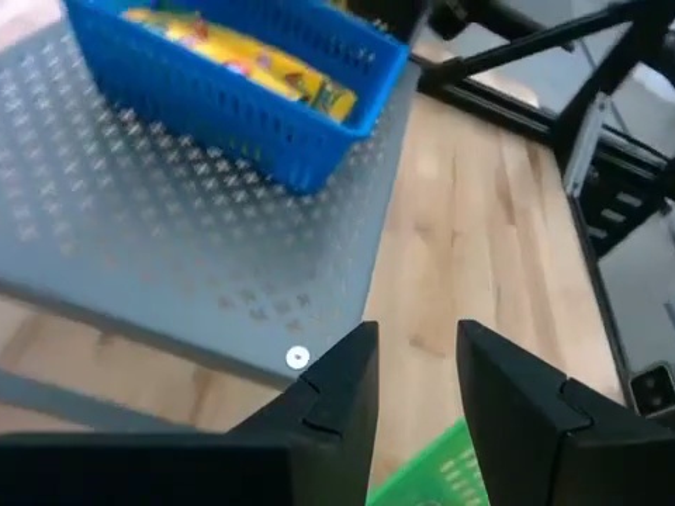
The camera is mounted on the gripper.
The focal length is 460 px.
What's the distance from my viewpoint to pixel <24, 255>?
[A] 0.089 meters [B] 0.127 meters [C] 0.062 meters [D] 0.182 meters
D
Please compare pixel <618, 172> and pixel <402, 333> and say which is nearer to the camera.
[A] pixel <618, 172> [B] pixel <402, 333>
B
For this image, determine the depth of pixel <328, 293>.
[A] 0.215 meters [B] 0.119 meters
A
